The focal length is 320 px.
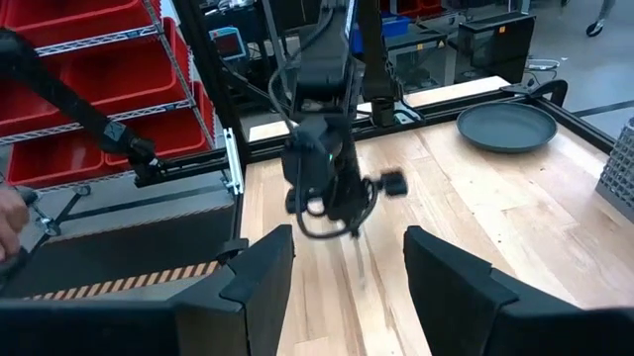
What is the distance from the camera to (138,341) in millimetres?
34

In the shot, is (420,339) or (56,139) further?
(56,139)

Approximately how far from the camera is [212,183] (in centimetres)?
217.7

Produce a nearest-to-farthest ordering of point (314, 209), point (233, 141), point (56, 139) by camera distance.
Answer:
1. point (314, 209)
2. point (233, 141)
3. point (56, 139)

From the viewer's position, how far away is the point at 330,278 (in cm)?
50.4

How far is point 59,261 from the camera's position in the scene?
1851 millimetres

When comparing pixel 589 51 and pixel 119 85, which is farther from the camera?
pixel 589 51

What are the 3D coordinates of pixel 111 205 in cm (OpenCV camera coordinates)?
(-147.4, 18.8, 224.5)

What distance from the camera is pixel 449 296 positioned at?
0.074m

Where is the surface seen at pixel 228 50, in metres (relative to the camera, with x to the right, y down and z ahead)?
(-0.706, -1.001, 2.478)

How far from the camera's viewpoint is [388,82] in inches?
26.82

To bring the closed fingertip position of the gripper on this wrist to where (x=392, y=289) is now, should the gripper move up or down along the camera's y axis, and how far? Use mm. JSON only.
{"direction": "down", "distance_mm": 146}

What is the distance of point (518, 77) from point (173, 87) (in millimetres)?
2506

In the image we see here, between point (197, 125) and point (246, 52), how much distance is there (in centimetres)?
107.3

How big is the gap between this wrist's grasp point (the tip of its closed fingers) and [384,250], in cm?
44.2

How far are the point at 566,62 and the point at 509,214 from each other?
293.5 centimetres

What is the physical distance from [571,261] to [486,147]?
10.94 inches

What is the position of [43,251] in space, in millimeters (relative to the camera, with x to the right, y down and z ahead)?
(-1712, 454, 1955)

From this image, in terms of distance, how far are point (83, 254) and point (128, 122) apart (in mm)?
856

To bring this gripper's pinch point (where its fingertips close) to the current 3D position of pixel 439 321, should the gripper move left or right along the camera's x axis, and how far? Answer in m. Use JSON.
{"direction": "right", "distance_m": 0.019}

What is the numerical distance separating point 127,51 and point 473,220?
179.0 cm

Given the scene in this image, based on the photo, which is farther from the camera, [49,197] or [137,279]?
[49,197]

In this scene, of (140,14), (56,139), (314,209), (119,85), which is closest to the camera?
(314,209)

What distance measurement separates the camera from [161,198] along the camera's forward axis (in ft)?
7.067

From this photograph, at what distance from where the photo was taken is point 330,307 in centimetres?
46.7

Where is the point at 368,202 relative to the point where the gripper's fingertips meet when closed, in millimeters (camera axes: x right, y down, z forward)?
(59, 15, 339)

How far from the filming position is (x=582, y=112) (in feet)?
6.826
